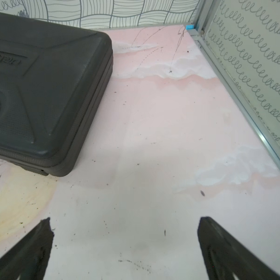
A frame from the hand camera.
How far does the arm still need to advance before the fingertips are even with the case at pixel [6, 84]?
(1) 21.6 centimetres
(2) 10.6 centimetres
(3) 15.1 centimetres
2
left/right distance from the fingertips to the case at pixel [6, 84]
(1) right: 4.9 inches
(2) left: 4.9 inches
2
